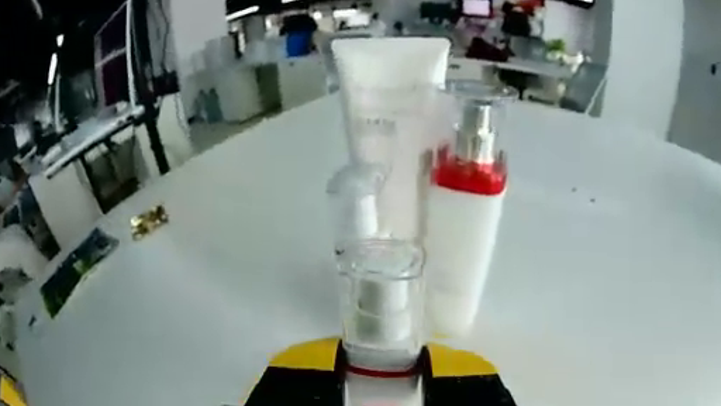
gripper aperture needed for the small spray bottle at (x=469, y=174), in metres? 0.039 m
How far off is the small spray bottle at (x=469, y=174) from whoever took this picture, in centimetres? 13.7 cm
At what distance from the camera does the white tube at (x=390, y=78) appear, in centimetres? 13.9 cm
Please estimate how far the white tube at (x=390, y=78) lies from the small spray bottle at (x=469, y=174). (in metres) 0.061 m
